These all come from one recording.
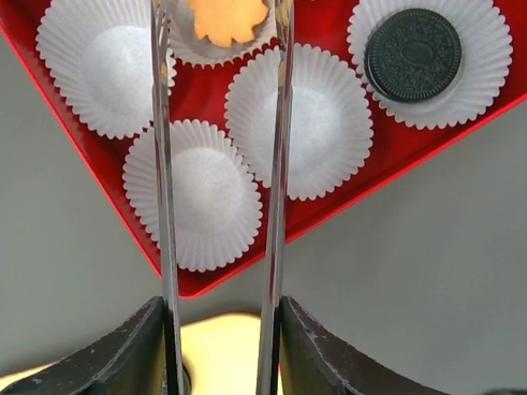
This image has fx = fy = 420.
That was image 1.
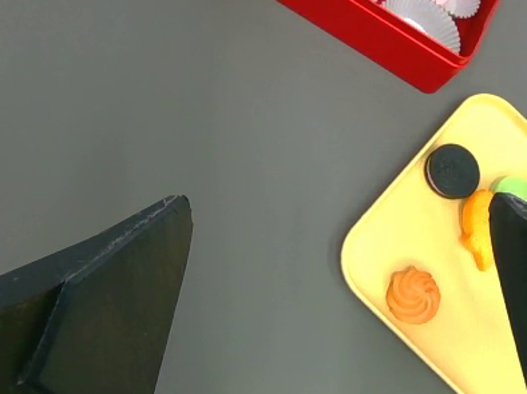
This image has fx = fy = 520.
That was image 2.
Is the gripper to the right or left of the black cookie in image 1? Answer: Left.
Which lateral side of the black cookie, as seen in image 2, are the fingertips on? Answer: Left.
